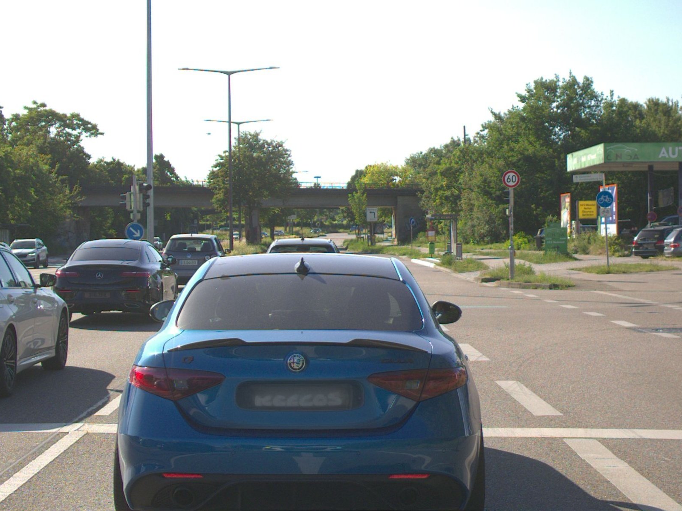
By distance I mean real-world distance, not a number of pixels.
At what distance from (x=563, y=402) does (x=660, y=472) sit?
153 inches

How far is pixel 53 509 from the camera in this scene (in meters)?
8.16

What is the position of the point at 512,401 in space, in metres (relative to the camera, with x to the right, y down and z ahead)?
(1.58, 1.34, 13.48)

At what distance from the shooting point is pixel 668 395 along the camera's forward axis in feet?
46.6

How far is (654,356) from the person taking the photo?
60.5ft

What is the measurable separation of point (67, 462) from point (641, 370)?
872 centimetres

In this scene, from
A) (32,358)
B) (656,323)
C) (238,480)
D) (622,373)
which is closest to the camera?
(238,480)

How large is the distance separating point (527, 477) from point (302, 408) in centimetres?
319

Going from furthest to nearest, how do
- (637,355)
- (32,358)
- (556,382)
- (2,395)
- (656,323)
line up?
(656,323), (637,355), (556,382), (32,358), (2,395)

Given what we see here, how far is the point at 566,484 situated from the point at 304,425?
10.4ft

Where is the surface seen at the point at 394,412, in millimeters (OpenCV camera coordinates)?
(240, 692, 6473)

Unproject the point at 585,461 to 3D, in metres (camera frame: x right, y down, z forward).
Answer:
(1.67, 1.40, 9.94)

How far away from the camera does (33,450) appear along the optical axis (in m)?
10.2

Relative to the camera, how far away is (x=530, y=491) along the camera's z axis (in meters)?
8.80

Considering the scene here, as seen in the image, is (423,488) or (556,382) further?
(556,382)

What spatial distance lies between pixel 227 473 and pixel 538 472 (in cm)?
350

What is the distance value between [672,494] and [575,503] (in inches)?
26.3

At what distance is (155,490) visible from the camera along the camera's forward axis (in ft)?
21.2

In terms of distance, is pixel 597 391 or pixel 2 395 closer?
pixel 2 395

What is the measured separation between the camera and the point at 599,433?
37.3 ft

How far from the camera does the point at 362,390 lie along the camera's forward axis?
6.45 meters

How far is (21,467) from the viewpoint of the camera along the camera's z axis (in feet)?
31.2

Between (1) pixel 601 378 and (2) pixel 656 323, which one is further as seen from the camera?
(2) pixel 656 323
